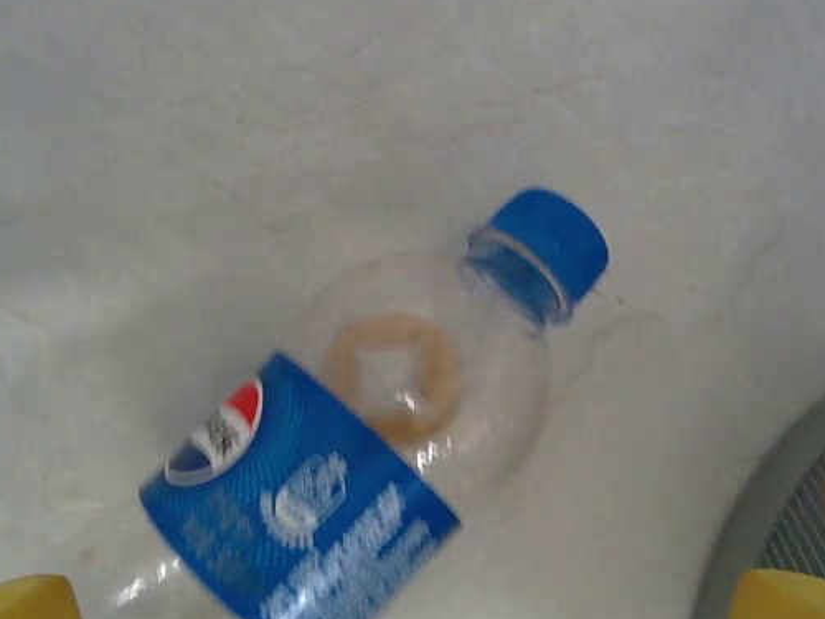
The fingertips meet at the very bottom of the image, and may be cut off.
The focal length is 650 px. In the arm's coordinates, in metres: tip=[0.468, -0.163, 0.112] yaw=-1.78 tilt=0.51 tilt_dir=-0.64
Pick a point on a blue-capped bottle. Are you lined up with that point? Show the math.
Blue-capped bottle: at (348, 520)
Where the gripper would land: (366, 553)
Offset right in the image ≈ -0.003 m
Offset up in the image ≈ 0.006 m
Image right, in the arm's axes = (cos(yaw), sin(yaw)) = (cos(-1.78), sin(-1.78)) = (-0.208, -0.978)
Image up, in the arm's axes = (-sin(yaw), cos(yaw)) = (0.978, -0.208)
Move = offset right × image right + offset up × image up = -0.003 × (-0.208, -0.978) + 0.006 × (0.978, -0.208) = (0.006, 0.002) m
Goal = tip + move = (0.468, -0.163) + (0.006, 0.002) = (0.474, -0.161) m
Distance to move = √(0.006² + 0.002²) = 0.006 m
Lined up (within 0.02 m)? 0.006 < 0.02, so yes
